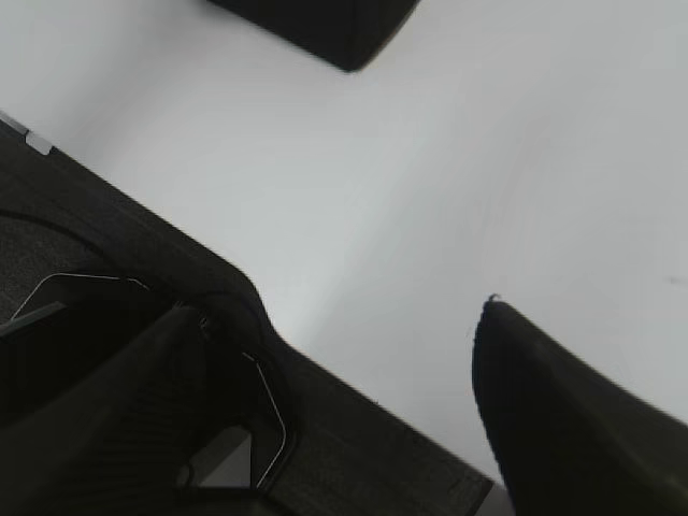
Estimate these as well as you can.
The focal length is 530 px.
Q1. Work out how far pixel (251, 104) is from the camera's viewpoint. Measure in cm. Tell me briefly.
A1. Close to 36.5 cm.

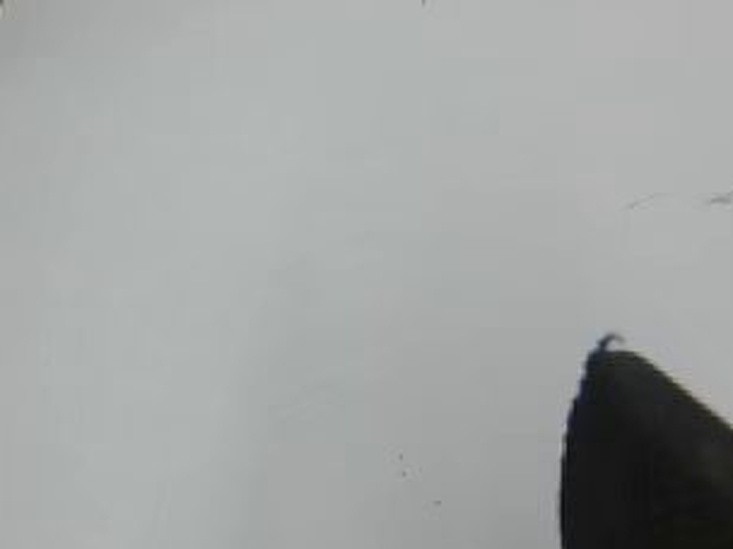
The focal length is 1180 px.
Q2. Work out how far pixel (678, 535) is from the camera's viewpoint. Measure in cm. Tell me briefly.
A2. Close to 9.8 cm.

